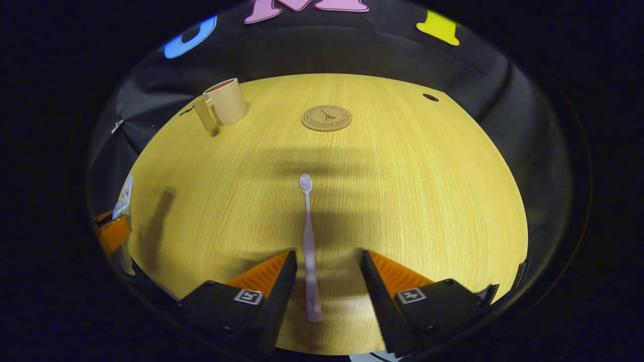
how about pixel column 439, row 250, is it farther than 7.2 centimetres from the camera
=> yep
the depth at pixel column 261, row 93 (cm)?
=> Around 34.1 centimetres.
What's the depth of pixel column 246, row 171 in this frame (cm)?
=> Somewhere near 20.2 centimetres.
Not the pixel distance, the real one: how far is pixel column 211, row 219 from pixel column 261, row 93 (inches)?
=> 14.7 inches
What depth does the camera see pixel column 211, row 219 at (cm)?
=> Depth: 16.3 centimetres.
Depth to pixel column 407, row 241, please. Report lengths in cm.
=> That's 14.6 centimetres.
